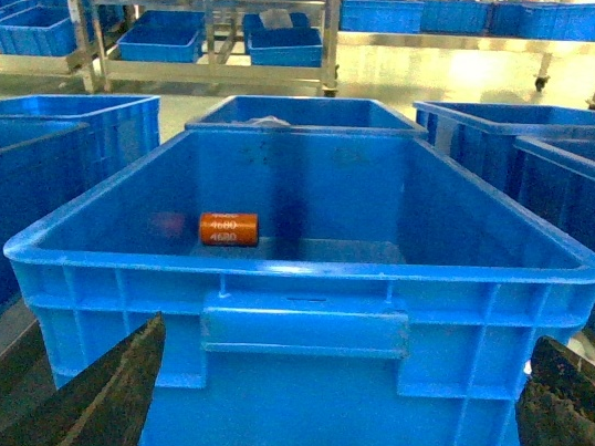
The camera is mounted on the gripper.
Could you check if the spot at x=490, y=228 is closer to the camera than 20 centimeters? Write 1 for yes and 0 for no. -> 0
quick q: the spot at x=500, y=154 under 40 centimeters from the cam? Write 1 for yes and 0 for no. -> 0
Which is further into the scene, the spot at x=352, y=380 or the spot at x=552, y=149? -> spot at x=552, y=149
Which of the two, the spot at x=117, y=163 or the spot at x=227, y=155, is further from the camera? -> spot at x=117, y=163
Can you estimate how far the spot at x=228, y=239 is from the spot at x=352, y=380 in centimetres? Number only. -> 39.1
